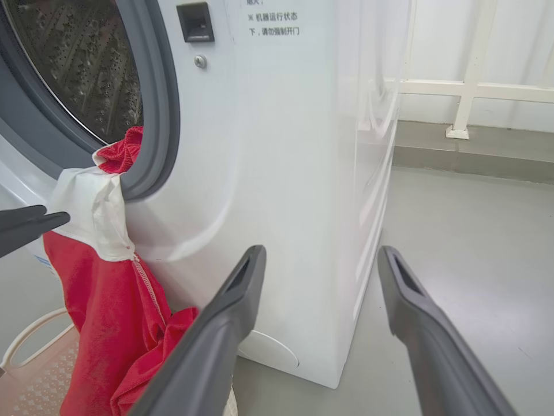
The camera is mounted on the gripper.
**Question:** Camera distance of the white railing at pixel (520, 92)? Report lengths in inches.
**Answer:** 25.8 inches

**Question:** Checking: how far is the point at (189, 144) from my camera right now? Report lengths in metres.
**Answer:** 0.243 metres

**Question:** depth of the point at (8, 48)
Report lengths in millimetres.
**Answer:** 356 millimetres

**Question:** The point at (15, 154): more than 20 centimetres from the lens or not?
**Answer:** yes

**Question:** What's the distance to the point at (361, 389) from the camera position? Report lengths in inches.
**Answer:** 15.7 inches

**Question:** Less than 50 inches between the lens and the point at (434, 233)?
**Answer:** yes

